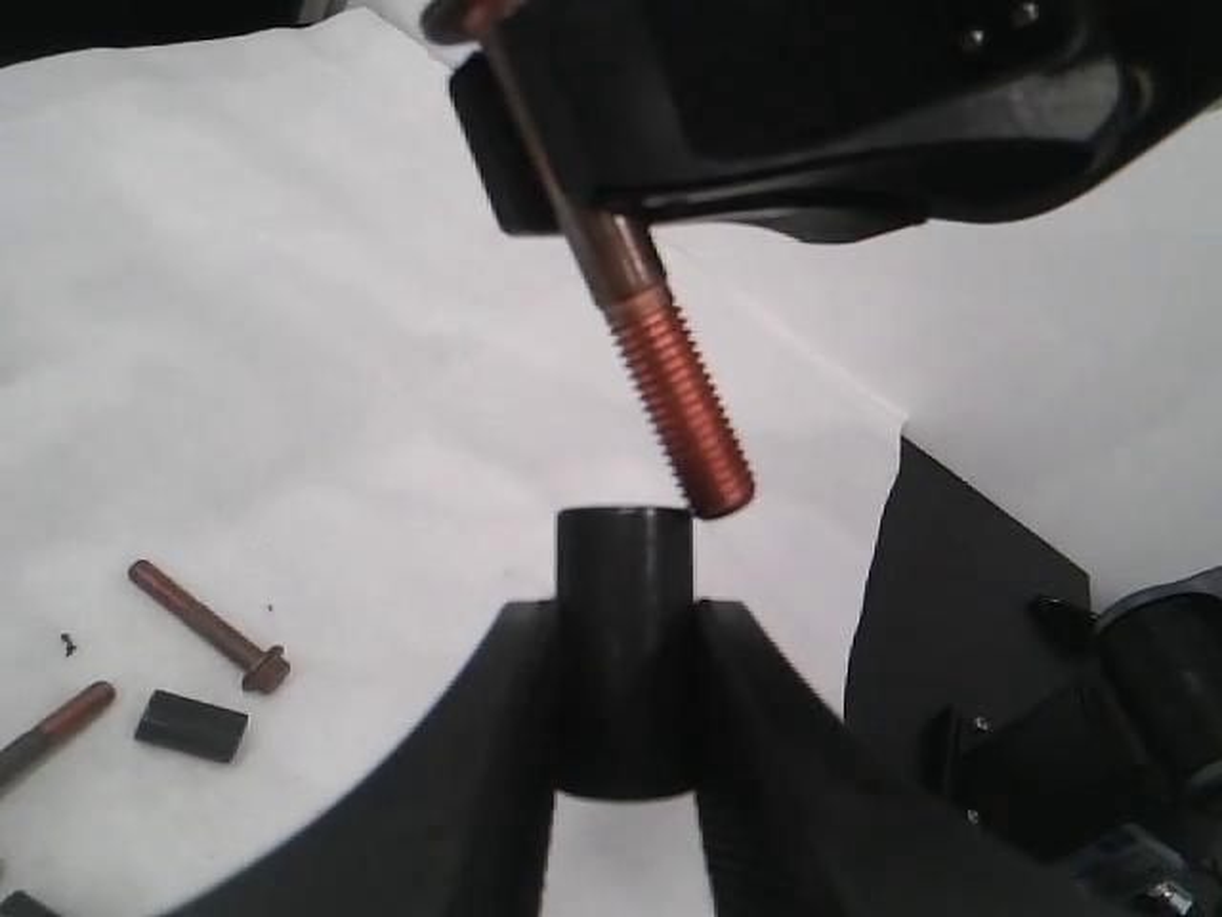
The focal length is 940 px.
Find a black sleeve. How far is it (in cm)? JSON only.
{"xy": [621, 575], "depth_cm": 10.9}
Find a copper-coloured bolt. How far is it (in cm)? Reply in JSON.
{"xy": [669, 392], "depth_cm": 9.7}
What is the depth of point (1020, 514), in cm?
75.6
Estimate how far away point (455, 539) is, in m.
0.459
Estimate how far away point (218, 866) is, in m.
0.313
